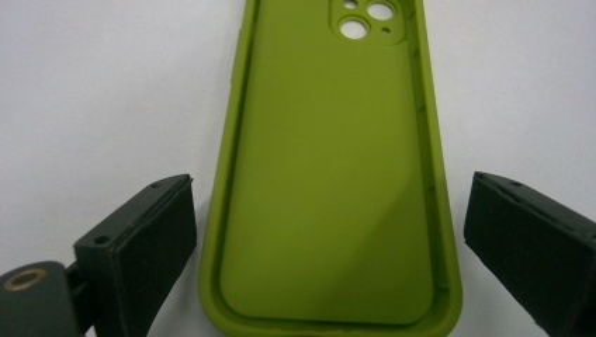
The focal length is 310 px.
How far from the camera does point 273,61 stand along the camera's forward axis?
0.128 m

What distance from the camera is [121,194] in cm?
10.8

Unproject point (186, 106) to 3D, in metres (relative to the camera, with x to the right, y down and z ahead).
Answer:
(-0.045, -0.025, 0.122)

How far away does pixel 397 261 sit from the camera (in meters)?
0.099

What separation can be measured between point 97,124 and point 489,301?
155mm

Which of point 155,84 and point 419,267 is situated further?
point 155,84

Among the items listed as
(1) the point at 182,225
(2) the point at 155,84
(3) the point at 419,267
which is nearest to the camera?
(1) the point at 182,225

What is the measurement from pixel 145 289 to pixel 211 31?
11.4cm

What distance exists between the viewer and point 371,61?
0.428 ft

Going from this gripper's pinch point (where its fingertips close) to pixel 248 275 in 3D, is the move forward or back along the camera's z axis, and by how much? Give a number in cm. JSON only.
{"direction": "back", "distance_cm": 1.7}

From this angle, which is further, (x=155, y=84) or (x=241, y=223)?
(x=155, y=84)

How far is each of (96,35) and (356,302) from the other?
6.02 inches

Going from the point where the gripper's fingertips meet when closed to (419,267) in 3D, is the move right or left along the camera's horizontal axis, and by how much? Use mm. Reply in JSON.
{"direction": "right", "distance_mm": 30}

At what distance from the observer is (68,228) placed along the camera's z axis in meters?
0.103

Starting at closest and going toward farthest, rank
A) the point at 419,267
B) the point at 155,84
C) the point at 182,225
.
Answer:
the point at 182,225
the point at 419,267
the point at 155,84

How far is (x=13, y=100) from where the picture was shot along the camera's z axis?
121 millimetres

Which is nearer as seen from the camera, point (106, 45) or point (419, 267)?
point (419, 267)

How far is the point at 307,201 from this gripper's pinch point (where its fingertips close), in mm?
11

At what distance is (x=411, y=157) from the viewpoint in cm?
11.3

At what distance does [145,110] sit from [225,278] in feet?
0.243

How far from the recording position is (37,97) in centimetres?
12.2

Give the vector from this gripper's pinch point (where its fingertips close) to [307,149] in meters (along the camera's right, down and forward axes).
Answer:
(-0.006, -0.015, 0.000)

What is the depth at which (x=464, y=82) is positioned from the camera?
131mm

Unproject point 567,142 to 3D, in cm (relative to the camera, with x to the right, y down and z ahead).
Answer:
(10.8, -1.0, 12.2)

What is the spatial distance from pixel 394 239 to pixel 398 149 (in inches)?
1.33

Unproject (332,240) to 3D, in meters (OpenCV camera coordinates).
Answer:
(0.011, 0.024, 0.101)

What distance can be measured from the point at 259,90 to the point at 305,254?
66mm
